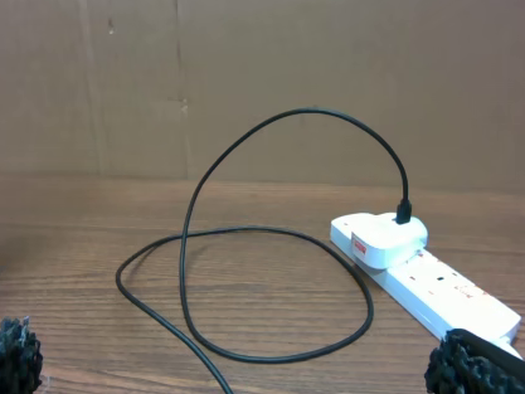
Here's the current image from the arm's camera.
For a narrow frame that holds only half the photo, left or right, which half should go in so the white power strip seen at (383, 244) is included?
Right
If the white power strip must end up exactly halfway across the photo, which way does it travel, left or right?
Left
